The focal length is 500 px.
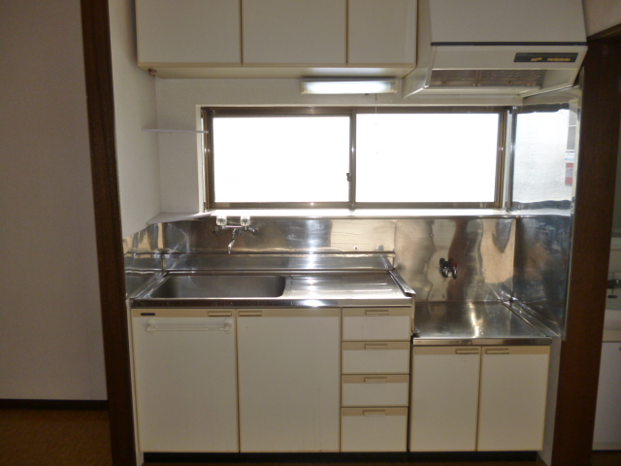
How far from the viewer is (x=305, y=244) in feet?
9.87

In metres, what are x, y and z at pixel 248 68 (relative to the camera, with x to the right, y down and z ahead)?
(-0.32, -0.84, 2.55)

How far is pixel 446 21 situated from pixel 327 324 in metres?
1.54

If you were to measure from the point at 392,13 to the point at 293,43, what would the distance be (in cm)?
52

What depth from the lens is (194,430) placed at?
258 cm

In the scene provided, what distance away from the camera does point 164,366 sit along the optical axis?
8.28 feet

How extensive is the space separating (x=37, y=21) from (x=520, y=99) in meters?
2.80

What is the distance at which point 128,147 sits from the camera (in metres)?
2.46

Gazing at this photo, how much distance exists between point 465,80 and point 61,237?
2471 millimetres

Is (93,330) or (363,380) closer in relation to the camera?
(363,380)

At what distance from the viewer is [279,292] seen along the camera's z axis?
2973mm

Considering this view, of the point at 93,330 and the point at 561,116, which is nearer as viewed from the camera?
the point at 561,116

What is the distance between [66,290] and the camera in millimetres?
3068

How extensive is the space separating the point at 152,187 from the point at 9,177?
2.92ft

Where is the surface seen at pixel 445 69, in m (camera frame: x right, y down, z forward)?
(0.64, -0.77, 2.34)

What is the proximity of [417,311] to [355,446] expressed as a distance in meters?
0.84

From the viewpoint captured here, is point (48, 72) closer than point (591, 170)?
No

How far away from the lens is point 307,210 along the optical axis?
3150 mm

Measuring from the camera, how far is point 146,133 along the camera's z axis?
2754 millimetres

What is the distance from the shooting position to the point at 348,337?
98.7 inches

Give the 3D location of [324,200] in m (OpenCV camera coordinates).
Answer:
(0.09, -0.21, 3.18)
